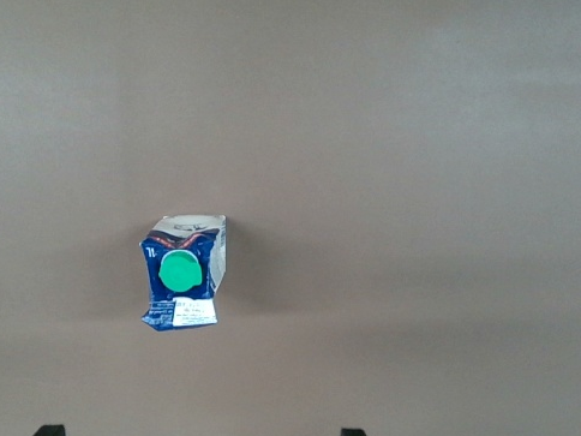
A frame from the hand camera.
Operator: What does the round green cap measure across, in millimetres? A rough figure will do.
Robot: 34
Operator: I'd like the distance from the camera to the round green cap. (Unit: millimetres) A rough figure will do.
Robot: 371
